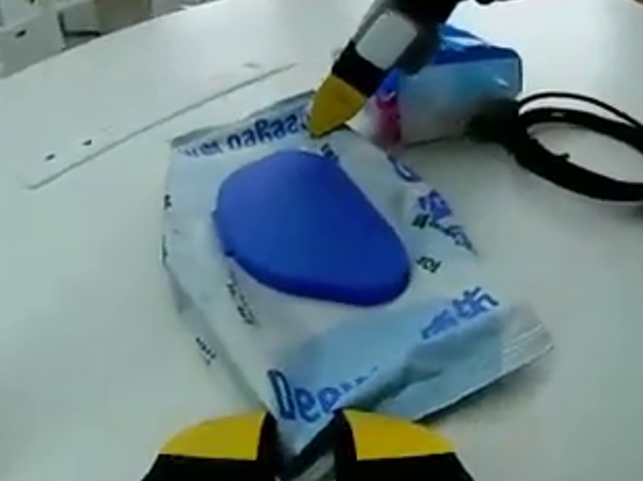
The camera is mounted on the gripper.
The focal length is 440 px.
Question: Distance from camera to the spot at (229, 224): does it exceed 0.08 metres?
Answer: yes

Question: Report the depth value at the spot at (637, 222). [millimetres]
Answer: 202 millimetres

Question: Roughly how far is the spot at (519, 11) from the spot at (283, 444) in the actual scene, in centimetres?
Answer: 78.5 centimetres

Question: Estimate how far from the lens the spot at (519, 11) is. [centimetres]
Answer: 64.2 centimetres

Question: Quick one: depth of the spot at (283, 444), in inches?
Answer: 4.5 inches

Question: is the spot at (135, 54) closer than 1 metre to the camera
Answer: yes

